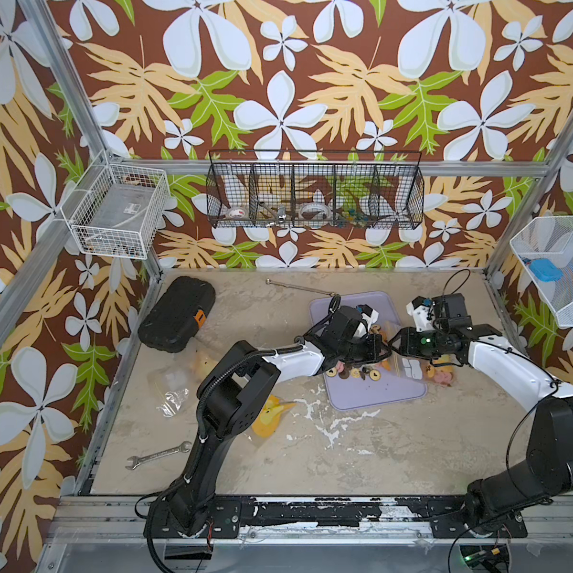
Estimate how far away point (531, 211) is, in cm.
104.9
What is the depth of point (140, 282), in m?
1.187
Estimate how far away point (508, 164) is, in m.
0.960
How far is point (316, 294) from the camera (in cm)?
116.8
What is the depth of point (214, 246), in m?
1.194
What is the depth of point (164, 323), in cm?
101.7
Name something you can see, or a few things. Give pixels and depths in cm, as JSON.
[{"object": "ziploc bag with yellow cookies", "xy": [165, 381], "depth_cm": 93.5}, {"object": "small metal wrench", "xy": [137, 460], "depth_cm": 82.7}, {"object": "blue object in basket", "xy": [544, 269], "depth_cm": 86.5}, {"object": "black base mounting rail", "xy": [447, 516], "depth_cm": 75.5}, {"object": "black hard case", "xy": [181, 310], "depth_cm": 103.8}, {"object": "white wire basket", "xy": [116, 210], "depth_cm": 87.0}]
